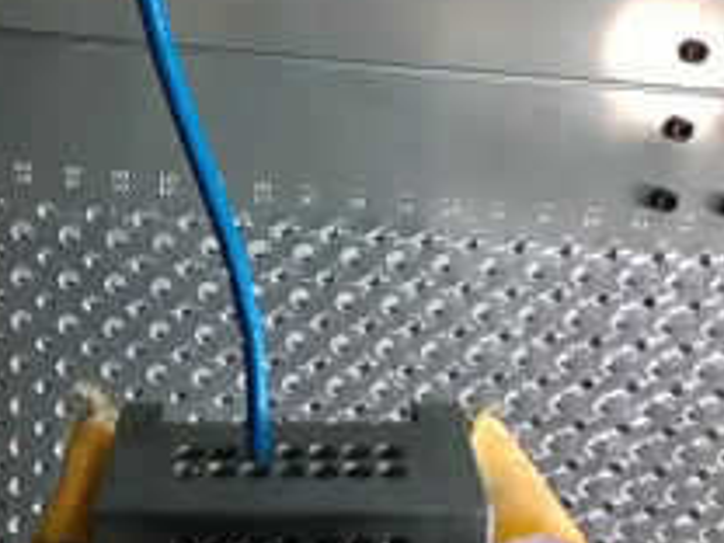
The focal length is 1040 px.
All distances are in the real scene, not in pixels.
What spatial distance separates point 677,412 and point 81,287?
0.271 m

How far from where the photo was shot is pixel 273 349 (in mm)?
459

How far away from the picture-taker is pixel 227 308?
452 millimetres

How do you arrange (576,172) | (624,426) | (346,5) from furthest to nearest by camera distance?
(624,426), (576,172), (346,5)

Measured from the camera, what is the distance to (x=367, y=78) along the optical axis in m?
0.429

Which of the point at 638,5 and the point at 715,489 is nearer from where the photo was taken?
the point at 638,5

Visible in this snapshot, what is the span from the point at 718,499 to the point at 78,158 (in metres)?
0.329

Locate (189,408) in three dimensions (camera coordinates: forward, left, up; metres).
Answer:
(0.464, 0.077, -0.062)

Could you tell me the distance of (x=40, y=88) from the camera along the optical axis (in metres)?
0.418

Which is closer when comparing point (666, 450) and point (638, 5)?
point (638, 5)

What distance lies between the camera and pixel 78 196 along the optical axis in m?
0.432

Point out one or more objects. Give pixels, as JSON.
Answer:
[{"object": "thin blue cable", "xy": [203, 179]}, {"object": "dark grey hole-dotted connector block", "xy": [290, 520]}]

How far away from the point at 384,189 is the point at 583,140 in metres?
0.084

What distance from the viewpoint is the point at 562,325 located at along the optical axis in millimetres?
467

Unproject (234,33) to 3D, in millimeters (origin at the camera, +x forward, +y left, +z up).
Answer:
(420, 51, 95)

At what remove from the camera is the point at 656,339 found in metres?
0.473

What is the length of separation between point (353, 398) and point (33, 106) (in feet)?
0.611

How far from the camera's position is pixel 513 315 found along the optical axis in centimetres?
46.4
